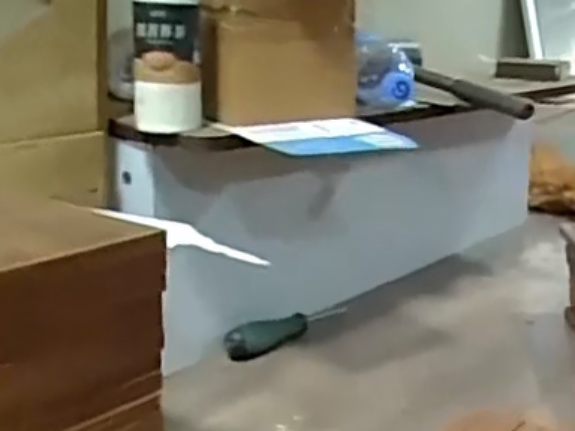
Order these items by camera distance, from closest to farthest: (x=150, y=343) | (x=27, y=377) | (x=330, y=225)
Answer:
(x=27, y=377), (x=150, y=343), (x=330, y=225)

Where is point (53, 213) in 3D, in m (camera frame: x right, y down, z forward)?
(-0.134, -0.001, 0.504)

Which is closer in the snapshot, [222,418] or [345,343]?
[222,418]

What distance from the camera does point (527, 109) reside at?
3.195ft

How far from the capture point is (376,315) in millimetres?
1006

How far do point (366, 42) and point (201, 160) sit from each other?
30.7 cm

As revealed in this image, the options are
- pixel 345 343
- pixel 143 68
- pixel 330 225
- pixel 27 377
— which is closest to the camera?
pixel 27 377

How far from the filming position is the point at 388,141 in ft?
2.664

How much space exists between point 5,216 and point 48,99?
26.5cm

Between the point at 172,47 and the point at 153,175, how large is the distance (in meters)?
0.131

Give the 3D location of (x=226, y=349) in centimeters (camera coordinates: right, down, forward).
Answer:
(-6.2, 13.7, 90.0)

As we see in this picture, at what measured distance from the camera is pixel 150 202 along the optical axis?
835 mm

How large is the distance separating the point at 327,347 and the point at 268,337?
6.6cm

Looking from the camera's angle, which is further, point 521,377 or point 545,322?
point 545,322

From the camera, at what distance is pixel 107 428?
48.3cm

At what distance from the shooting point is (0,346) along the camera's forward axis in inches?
16.52

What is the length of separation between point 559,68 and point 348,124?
53.7cm

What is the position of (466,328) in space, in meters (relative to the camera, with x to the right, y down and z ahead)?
(0.205, 0.129, 0.991)

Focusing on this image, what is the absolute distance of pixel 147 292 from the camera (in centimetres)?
48.4

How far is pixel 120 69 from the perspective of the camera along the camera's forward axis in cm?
91.0

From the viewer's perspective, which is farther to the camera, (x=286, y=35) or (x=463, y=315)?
(x=463, y=315)

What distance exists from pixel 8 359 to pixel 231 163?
15.69 inches

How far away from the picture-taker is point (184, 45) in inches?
29.68
